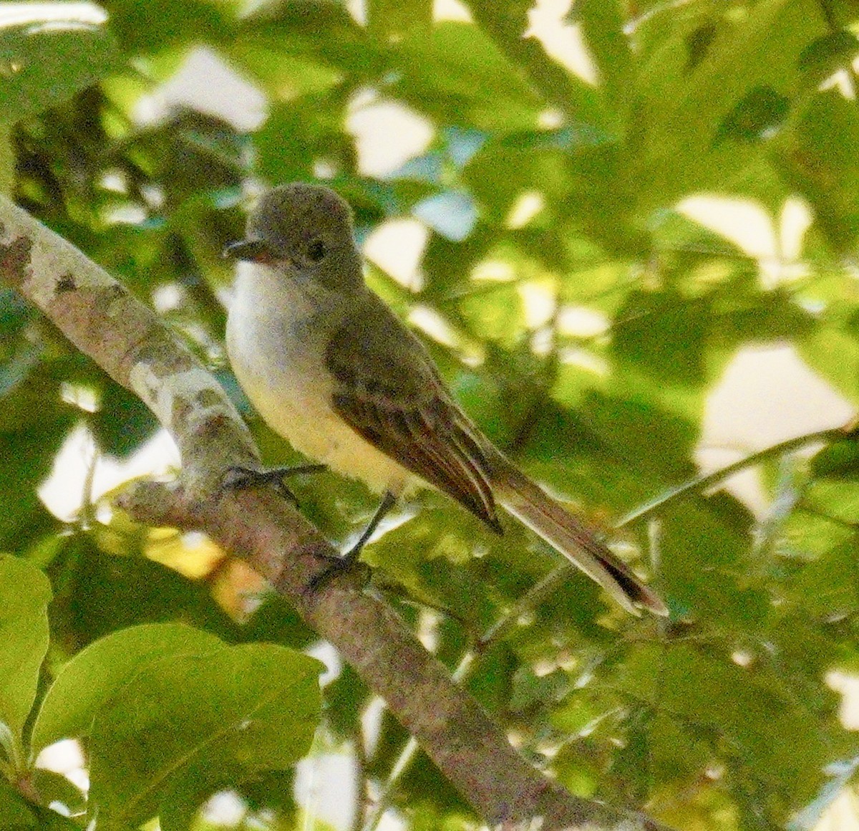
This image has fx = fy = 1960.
Operator: which of the bird at pixel 376,385 and the twig at pixel 731,469 does the camera see from farther away
Robot: the bird
Operator: Determine the distance from the bird at pixel 376,385 to the twig at pixel 731,469. (Unit: cm) Roughly is fine. Spell it out.
Robot: sixteen centimetres
